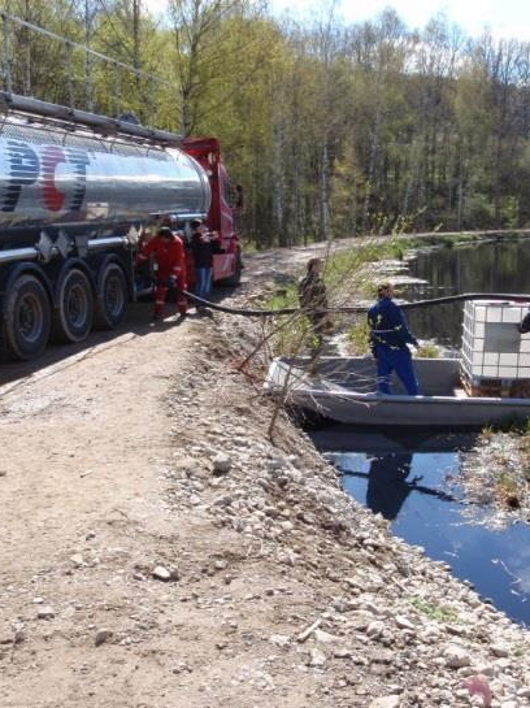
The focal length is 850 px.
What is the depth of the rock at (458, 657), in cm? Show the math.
Opposite edges: (444, 657), (470, 657)
Actual size ≈ 14.9 cm
Size in the image = 470 − 444 = 26 px
Depth = focal length × actual size ÷ size in the image = 850 × 14.9 ÷ 26 = 487.1 cm
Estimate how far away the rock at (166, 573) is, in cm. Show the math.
Opposite edges: (150, 571), (178, 578)
Actual size ≈ 17.2 cm
Size in the image = √((178 − 150)² + (578 − 571)²) = 29 px
Depth = focal length × actual size ÷ size in the image = 850 × 17.2 ÷ 29 = 504.1 cm
